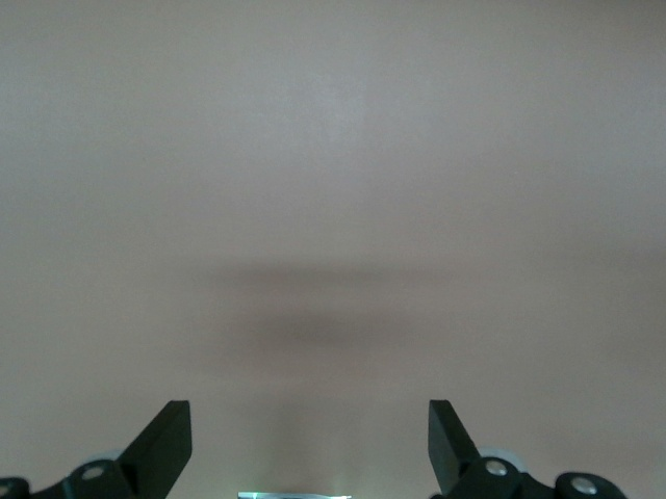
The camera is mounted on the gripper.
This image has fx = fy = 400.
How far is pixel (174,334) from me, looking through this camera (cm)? 62.5cm.
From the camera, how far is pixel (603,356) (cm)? 63.5cm.
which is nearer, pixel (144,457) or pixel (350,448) Pixel (144,457).
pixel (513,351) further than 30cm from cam Yep.
